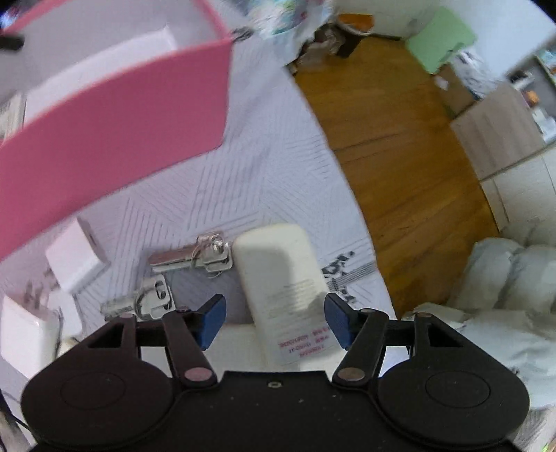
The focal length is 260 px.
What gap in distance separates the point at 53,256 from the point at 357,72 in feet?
5.482

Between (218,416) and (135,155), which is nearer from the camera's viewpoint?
(218,416)

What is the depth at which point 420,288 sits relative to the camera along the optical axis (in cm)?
106.2

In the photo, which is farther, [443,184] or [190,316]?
[443,184]

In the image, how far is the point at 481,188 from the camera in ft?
4.351

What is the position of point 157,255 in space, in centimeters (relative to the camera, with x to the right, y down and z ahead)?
(-9.0, 1.1, 18.2)

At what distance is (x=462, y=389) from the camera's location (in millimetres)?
42

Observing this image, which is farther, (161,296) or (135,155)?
(161,296)

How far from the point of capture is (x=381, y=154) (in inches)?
45.64

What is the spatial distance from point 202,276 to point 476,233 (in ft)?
5.411

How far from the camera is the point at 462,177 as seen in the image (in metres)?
1.290

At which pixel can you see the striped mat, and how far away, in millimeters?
[278,167], 216 millimeters

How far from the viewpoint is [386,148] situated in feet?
3.861

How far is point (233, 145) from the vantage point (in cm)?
21.1

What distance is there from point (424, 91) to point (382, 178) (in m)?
0.981

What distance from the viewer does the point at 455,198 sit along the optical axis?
123.5 cm

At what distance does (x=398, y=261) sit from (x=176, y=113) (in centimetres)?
111.5

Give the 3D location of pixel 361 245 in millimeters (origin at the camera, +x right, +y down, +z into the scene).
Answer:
(76, 4, 221)
